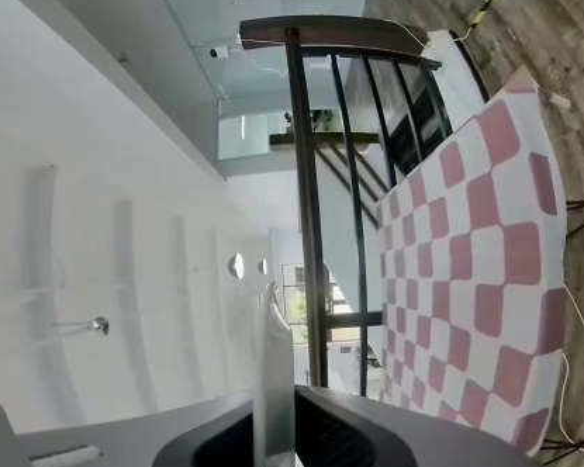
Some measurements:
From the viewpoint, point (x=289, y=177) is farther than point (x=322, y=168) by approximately 1.0m.
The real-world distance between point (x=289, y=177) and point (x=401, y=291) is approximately 3.1m.
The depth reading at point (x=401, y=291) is 0.6m.
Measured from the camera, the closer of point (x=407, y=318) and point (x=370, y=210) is point (x=407, y=318).
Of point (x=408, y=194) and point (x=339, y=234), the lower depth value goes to point (x=408, y=194).
